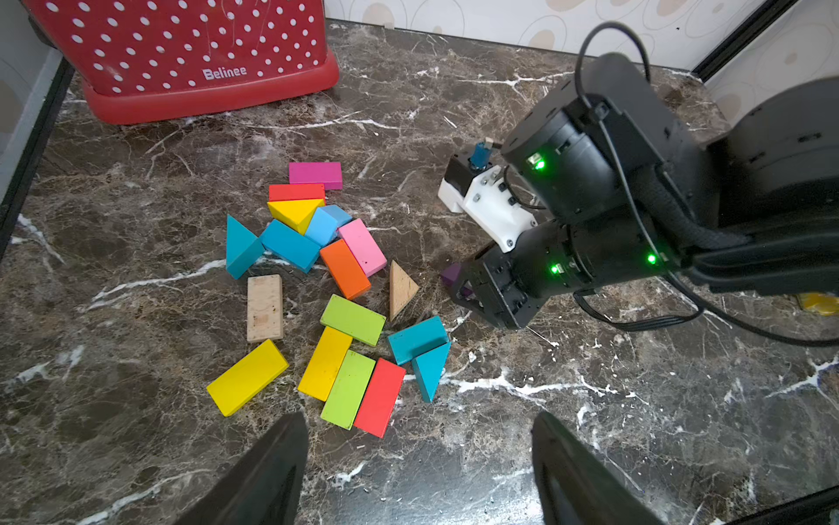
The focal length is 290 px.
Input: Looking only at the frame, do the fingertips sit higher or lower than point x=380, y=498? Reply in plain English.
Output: In the frame, the fingertips appear higher than point x=380, y=498.
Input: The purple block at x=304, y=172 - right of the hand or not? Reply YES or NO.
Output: NO
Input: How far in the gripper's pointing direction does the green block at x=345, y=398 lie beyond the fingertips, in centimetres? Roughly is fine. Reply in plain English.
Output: Along where the gripper points, the separation between its tips and the green block at x=345, y=398 is 13 centimetres.
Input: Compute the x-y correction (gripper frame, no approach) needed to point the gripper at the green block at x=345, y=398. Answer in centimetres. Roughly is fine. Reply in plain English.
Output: To center the green block at x=345, y=398 on the tool axis, the gripper moves 7 centimetres left and 14 centimetres down.
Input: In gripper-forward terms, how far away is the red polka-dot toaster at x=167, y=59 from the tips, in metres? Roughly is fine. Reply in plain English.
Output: For the fingertips to be even with the red polka-dot toaster at x=167, y=59, the arm must advance 0.29 metres.
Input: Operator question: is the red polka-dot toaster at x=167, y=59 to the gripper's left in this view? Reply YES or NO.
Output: YES
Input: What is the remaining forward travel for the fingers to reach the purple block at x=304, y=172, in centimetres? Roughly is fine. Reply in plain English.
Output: The gripper's remaining advance to be level with the purple block at x=304, y=172 is 29 centimetres.
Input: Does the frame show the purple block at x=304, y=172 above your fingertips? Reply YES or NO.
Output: YES.
